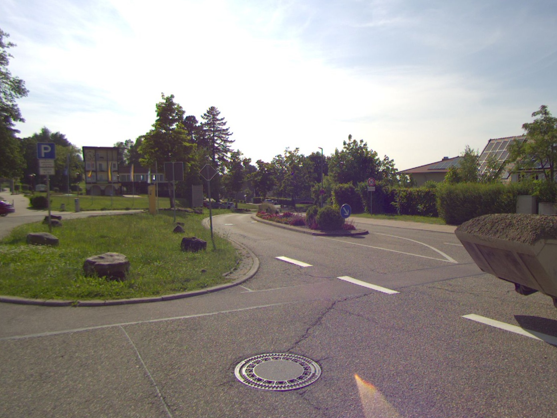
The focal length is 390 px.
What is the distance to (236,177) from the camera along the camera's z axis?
61219 millimetres

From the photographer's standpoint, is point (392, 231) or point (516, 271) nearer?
point (516, 271)

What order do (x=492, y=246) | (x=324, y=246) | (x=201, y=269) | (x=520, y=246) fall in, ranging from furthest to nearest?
1. (x=324, y=246)
2. (x=201, y=269)
3. (x=492, y=246)
4. (x=520, y=246)

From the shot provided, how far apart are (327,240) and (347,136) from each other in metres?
33.7

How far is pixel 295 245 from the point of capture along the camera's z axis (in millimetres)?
12471

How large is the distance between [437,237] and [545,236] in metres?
11.0

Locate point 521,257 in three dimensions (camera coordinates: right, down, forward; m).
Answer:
(2.93, 0.56, 4.57)

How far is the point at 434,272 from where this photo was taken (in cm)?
794

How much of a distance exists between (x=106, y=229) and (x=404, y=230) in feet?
39.8

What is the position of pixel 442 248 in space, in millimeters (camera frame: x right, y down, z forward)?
(4879, 1136, 11445)

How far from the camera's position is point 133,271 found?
7327mm

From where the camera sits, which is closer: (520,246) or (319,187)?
(520,246)

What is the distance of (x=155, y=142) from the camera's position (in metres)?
34.5

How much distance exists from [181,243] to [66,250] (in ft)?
8.37

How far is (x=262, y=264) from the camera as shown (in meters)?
9.06

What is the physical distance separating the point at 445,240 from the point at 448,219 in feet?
27.9

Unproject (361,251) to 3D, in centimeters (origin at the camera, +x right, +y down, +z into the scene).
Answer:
(239, 115, 1112)

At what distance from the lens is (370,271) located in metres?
8.18

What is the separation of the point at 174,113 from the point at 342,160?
1941cm

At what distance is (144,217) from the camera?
19466 millimetres

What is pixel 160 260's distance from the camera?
8.25 m

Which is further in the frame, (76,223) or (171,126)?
(171,126)

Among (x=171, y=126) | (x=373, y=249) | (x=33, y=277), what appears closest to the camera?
(x=33, y=277)
